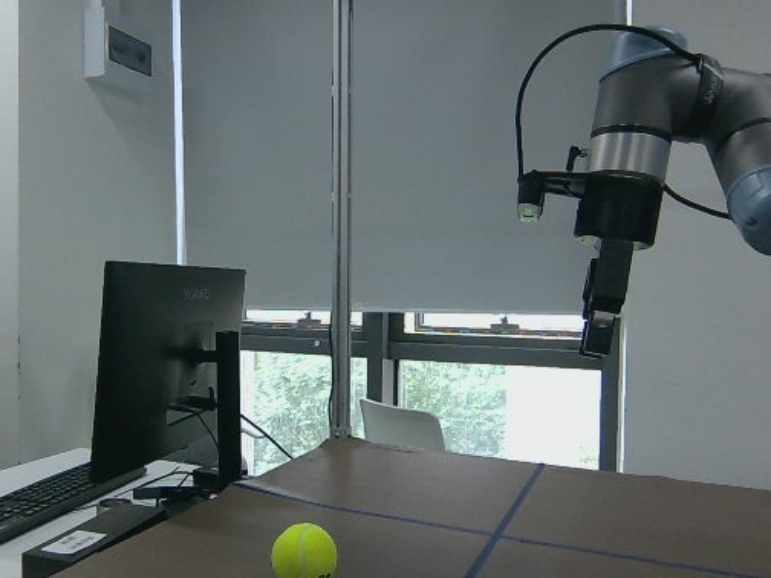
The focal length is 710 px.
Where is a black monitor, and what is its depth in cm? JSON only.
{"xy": [169, 317], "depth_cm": 115.2}
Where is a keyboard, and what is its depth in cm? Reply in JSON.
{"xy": [20, 511], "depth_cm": 121.4}
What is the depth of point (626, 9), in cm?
228.5
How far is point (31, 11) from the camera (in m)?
2.283
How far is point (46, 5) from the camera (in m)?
2.335
